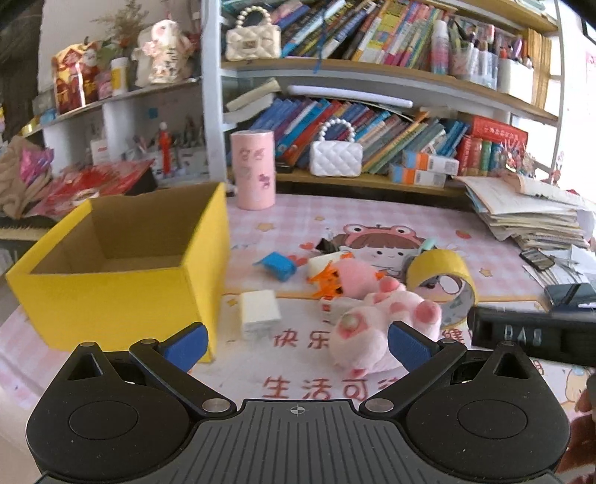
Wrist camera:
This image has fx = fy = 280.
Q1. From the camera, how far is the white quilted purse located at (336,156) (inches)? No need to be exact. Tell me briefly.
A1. Looks like 25 in.

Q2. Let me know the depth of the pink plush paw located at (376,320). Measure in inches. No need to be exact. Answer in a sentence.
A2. The pink plush paw located at (376,320) sits about 9 in away.

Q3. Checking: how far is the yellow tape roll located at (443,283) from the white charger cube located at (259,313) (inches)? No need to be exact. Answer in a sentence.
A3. It comes to 11 in.

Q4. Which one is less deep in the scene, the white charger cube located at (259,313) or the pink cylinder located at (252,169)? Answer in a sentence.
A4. I'd say the white charger cube.

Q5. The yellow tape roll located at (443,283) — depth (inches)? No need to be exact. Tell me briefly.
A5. Maybe 15 in.

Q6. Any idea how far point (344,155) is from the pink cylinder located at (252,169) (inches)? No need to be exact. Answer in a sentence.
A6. My estimate is 9 in.

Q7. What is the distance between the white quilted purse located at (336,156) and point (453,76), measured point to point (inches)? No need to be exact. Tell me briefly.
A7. Roughly 15 in in a straight line.

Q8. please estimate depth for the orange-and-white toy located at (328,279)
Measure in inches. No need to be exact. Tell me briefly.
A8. Depth: 12 in.

